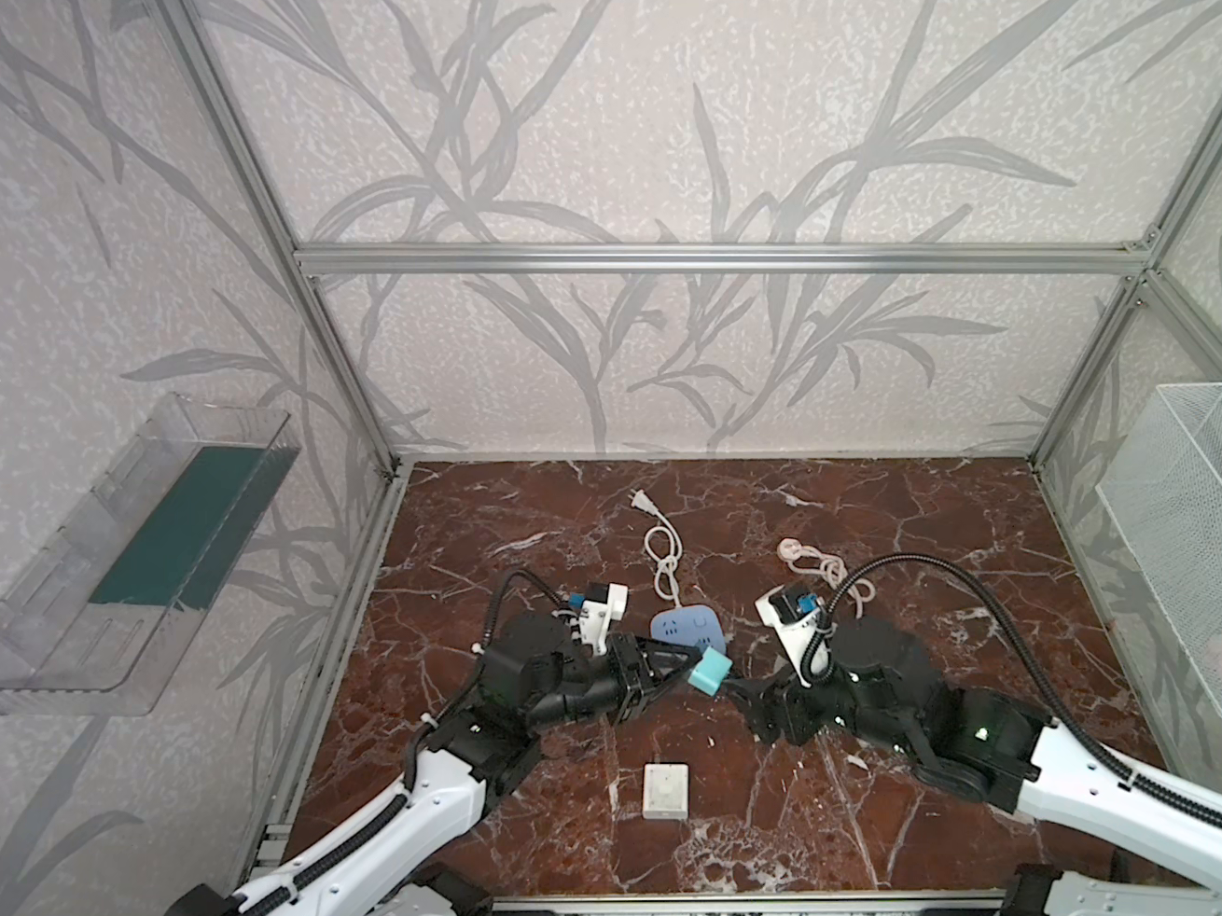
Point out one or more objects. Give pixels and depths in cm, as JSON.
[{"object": "white charger adapter", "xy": [666, 797], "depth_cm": 83.5}, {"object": "white plug cable", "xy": [662, 545], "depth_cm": 111.5}]
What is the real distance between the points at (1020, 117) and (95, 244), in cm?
103.5
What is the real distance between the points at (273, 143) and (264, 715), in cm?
74.2
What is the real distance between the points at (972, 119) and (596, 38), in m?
0.47
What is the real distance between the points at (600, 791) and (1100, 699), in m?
0.69
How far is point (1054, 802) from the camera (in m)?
0.50
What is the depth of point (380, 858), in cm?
48.6
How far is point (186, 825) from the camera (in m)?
0.79
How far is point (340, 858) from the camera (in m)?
0.47
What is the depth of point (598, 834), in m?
0.84
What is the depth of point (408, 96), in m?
0.83
